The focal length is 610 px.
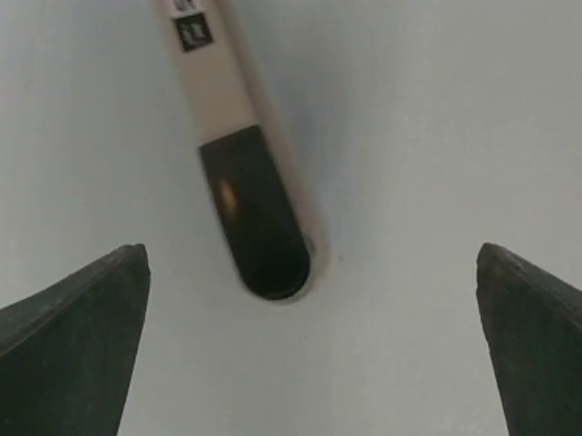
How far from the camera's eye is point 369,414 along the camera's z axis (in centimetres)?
28.2

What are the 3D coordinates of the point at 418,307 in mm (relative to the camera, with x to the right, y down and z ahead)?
(58, 40, 279)

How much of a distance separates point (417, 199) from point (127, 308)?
0.17 meters

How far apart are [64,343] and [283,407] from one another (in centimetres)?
19.6

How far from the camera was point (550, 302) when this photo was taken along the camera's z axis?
101 mm

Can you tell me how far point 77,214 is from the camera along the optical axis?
0.943ft

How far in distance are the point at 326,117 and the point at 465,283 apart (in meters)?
0.10

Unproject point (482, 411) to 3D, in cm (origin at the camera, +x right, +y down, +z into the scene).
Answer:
(8.8, 8.8, 27.9)

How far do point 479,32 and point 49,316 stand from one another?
0.24 metres

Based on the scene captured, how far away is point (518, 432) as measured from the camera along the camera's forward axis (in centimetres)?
11.8

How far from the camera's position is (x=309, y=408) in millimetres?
283

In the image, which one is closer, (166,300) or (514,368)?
(514,368)

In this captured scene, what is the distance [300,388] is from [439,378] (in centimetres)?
6.4

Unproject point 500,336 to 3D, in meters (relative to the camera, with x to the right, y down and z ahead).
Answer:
(0.044, 0.025, 0.128)

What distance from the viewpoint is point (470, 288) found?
0.910ft

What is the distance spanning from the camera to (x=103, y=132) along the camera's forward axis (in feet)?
0.94

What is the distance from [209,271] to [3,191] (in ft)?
0.34

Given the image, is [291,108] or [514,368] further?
[291,108]

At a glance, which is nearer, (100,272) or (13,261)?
(100,272)

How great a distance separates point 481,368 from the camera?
27.8 cm

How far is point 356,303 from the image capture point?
0.921 ft
